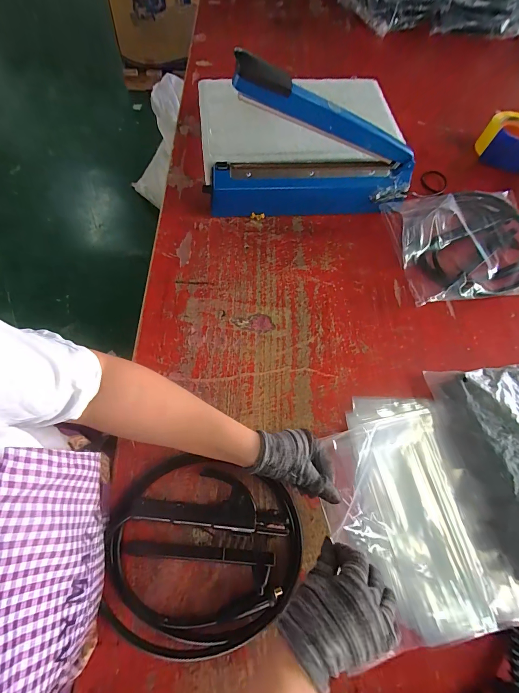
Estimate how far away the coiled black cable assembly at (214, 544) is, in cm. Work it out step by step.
Edge pixels: (189, 454), (189, 662)
Real span ~ 26.2 cm
Span in pixels = 662 - 454 = 208 px
Focal length ~ 310 px
Depth = focal length * real span / span in pixels = 310 * 26.2 / 208 = 39.0 cm
